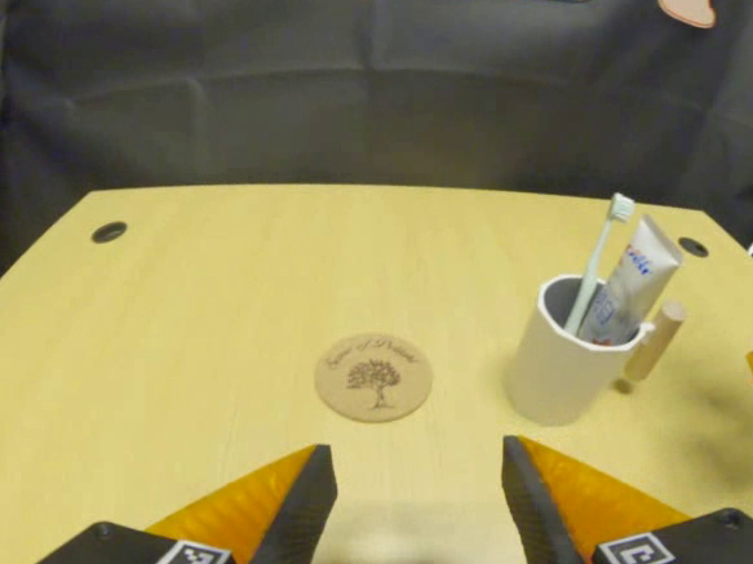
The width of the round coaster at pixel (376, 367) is 10 centimeters.
